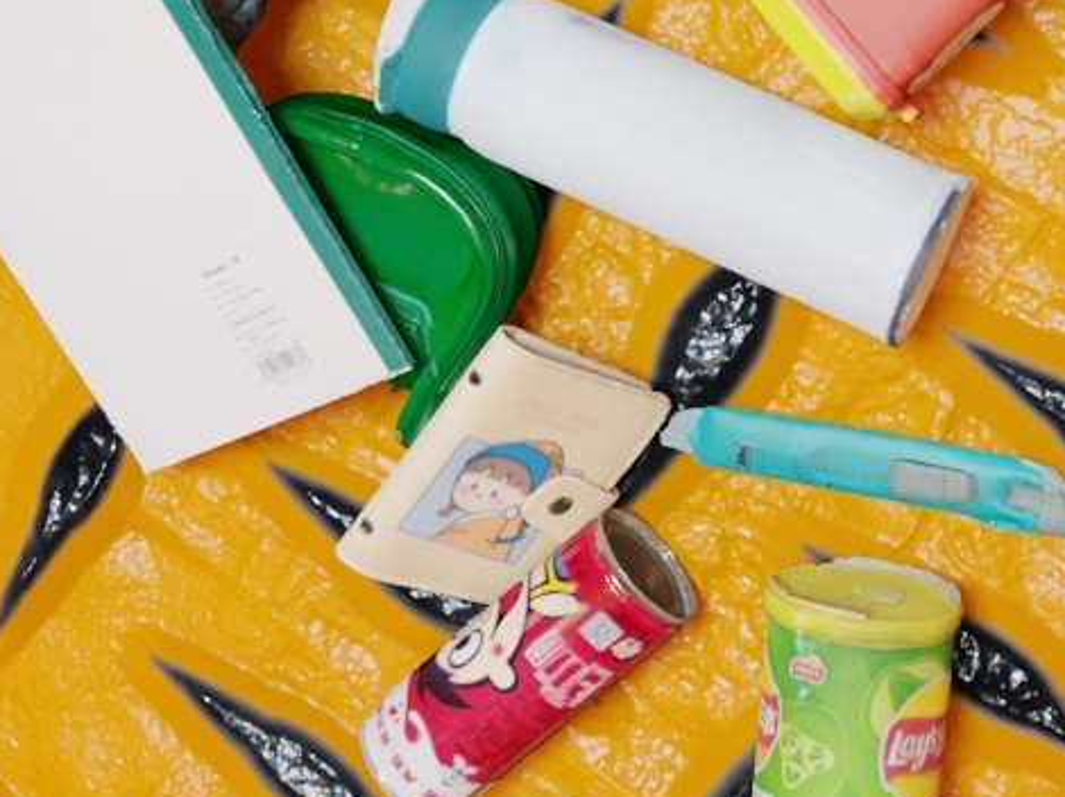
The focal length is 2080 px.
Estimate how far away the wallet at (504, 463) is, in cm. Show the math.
Endpoints: (594, 360), (424, 591)
Real span: about 10.8 cm
Apparent span = sqrt((594 - 424)^2 + (591 - 360)^2) = 287 px
Depth = focal length * real span / apparent span = 2080 * 10.8 / 287 = 78.3 cm
